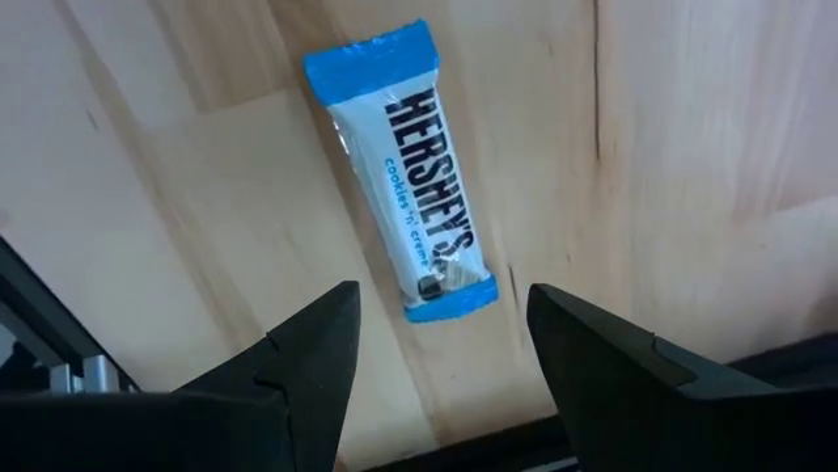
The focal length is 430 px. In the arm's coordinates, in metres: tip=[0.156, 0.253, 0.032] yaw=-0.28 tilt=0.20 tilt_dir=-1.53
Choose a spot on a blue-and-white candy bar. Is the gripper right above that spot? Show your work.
Blue-and-white candy bar: at (407, 184)
Spot straight below the gripper: (445, 244)
Gap right in the image ~ -0.011 m
Gap up in the image ~ 0.021 m
Image right, in the arm's axes = (cos(yaw), sin(yaw)) = (cos(-0.28), sin(-0.28)) = (0.961, -0.276)
Image up, in the arm's axes = (-sin(yaw), cos(yaw)) = (0.276, 0.961)
Move = gap right * image right + gap up * image up = -0.011 * (0.961, -0.276) + 0.021 * (0.276, 0.961) = (-0.005, 0.023) m
Goal = tip + move = (0.156, 0.253) + (-0.005, 0.023) = (0.151, 0.276) m
Distance to move = sqrt((-0.005)**2 + 0.023**2) = 0.024 m
Lined up (within 0.02 m)? 0.024 >= 0.02, so no
